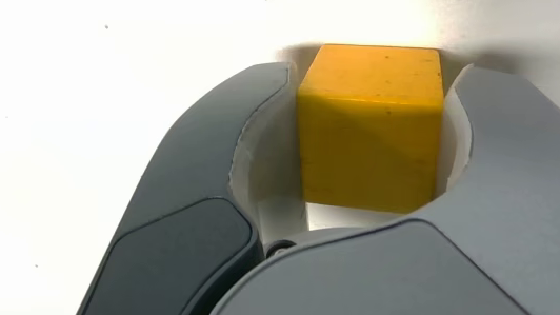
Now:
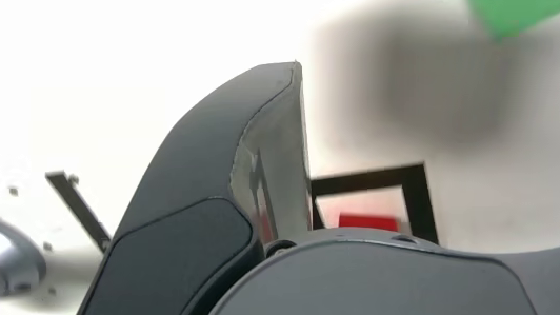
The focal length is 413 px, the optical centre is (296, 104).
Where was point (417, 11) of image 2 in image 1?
hidden
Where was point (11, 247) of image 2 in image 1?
out of view
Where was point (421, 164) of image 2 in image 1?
out of view
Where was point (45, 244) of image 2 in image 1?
out of view
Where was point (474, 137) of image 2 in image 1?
out of view
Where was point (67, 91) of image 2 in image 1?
hidden
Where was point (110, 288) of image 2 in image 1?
on the gripper
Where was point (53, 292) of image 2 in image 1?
out of view
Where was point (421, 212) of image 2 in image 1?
out of view
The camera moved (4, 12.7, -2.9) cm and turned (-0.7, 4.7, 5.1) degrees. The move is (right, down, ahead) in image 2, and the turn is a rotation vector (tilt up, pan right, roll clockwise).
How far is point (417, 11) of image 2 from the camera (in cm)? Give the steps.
Match in image 1: hidden, so can't triangulate
Depth by eye ≈ 22.0 cm
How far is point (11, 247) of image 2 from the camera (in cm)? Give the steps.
Match in image 1: out of view, so can't triangulate
Depth by eye ≈ 36.2 cm
